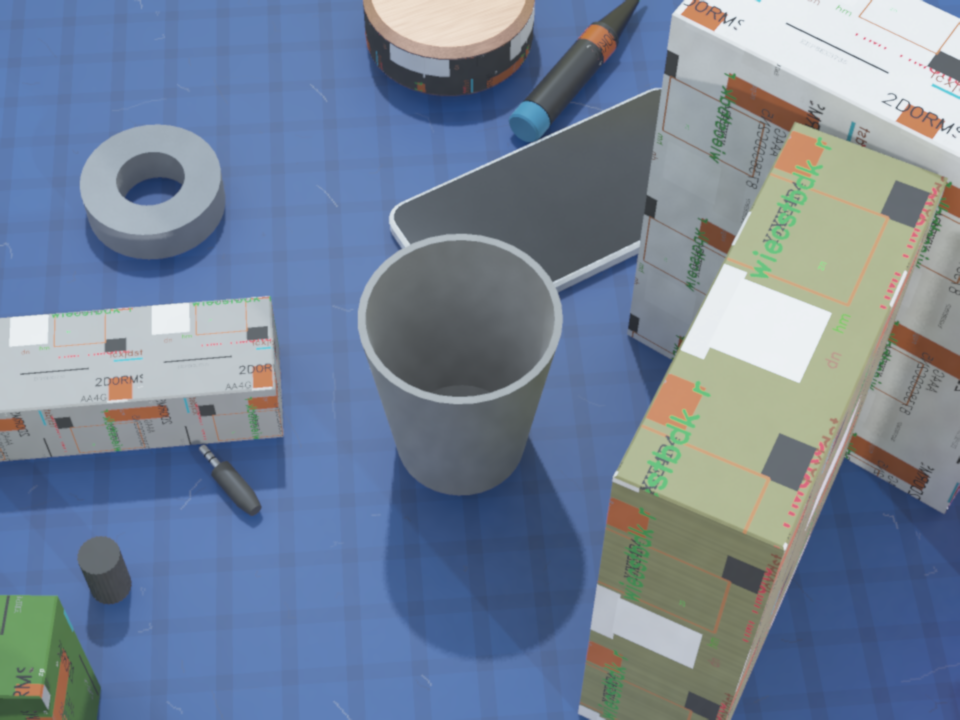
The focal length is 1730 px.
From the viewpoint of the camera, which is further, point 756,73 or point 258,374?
point 258,374

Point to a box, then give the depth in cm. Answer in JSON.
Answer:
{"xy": [751, 430], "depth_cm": 52.9}

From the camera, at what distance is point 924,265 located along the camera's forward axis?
24.64 inches

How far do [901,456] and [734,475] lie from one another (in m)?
0.225

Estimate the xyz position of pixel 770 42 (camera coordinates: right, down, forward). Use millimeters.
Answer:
(101, -111, 602)

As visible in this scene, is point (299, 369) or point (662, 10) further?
point (662, 10)

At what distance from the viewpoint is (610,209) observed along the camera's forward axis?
81.1cm

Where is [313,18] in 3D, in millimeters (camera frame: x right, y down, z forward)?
(-85, -175, 886)

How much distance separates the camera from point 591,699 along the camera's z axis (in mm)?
667

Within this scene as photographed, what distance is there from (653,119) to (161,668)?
1.158ft

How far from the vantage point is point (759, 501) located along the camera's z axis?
1.693 ft

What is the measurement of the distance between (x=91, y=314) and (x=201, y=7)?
0.224m

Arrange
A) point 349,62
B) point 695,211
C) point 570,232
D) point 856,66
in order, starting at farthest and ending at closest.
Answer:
1. point 349,62
2. point 570,232
3. point 695,211
4. point 856,66

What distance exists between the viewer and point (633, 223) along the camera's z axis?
2.647ft

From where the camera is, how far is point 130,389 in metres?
0.718

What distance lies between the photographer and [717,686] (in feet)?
1.984

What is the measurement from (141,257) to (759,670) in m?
0.338

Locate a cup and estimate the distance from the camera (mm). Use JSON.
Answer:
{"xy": [460, 347], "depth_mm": 744}

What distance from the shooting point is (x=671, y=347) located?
30.23 inches
